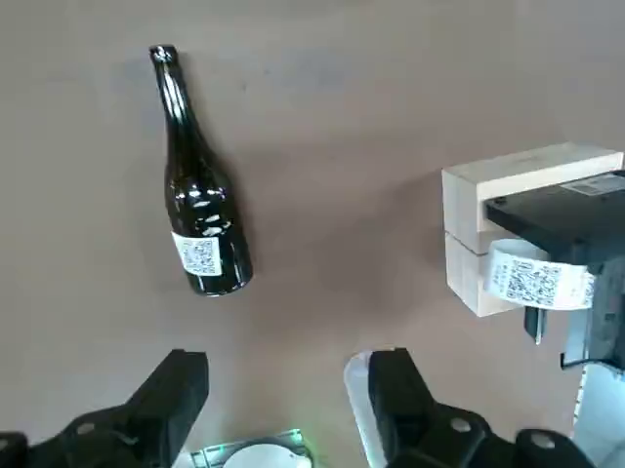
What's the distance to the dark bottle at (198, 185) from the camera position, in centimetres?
43.6 centimetres
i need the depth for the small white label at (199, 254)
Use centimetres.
45.2 centimetres
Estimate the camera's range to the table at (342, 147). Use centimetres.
51.4 centimetres
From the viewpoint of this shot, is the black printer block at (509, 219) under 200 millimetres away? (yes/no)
no
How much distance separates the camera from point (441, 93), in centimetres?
50.7 centimetres
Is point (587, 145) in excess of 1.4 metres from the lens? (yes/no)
no
